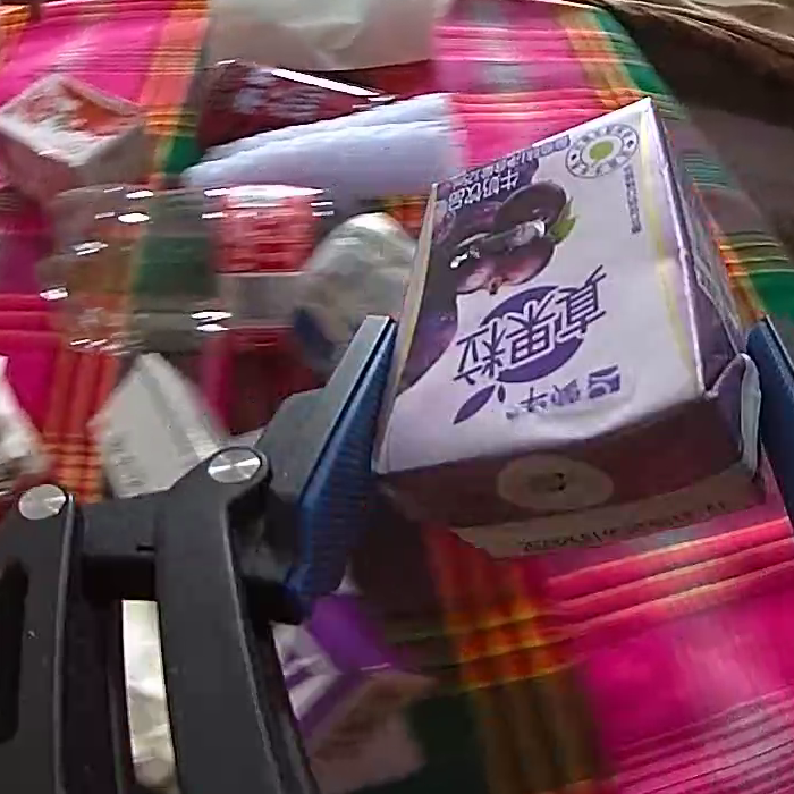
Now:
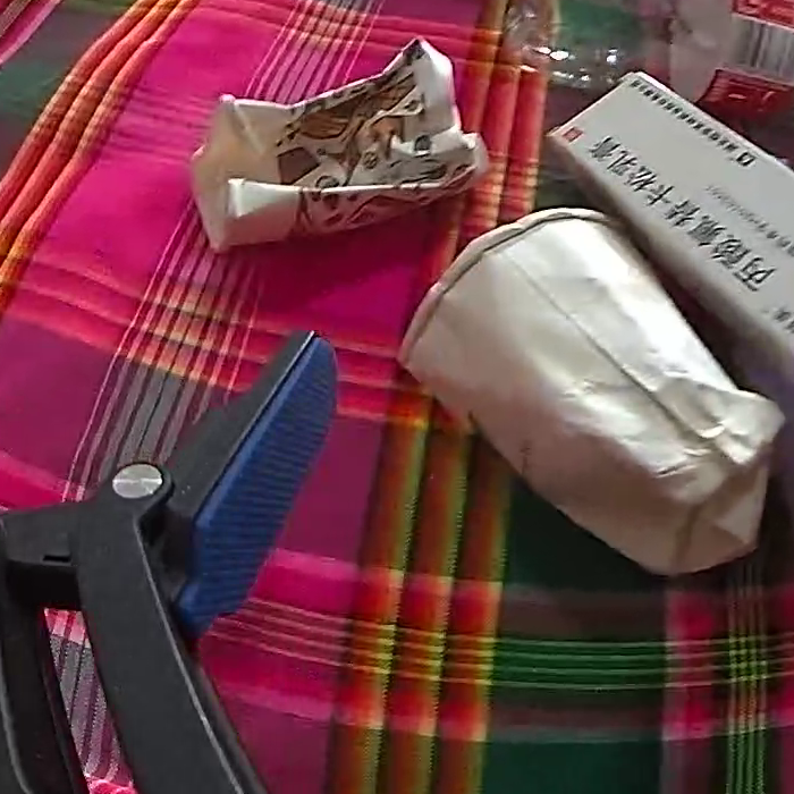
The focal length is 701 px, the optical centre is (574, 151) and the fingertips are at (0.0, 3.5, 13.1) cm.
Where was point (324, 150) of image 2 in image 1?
out of view
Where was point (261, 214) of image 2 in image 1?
out of view
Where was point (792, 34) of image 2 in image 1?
[293, 279]
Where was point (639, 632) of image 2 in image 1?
out of view
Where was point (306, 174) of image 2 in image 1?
out of view
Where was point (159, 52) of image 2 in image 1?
out of view
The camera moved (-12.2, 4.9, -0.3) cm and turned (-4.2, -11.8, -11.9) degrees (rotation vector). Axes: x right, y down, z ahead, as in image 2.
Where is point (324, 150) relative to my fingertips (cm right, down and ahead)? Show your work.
Match in image 1: out of view, so can't triangulate
Estimated depth: about 18.5 cm
Right of the camera: about -6.9 cm
Down from the camera: about 0.0 cm
From the fingertips = (right, down, depth) - fingertips = (-6.9, 0.0, 18.5) - (0.0, 3.5, 13.1) = (-6.9, -3.5, 5.4) cm
Between the fingers? no
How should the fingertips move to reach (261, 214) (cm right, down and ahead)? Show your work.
Match in image 1: out of view, so can't triangulate
Estimated depth: about 15.5 cm
Right of the camera: about -7.5 cm
Down from the camera: about 1.5 cm
From the fingertips = (right, down, depth) - fingertips = (-7.5, 1.5, 15.5) - (0.0, 3.5, 13.1) = (-7.5, -2.0, 2.4) cm
Between the fingers? no
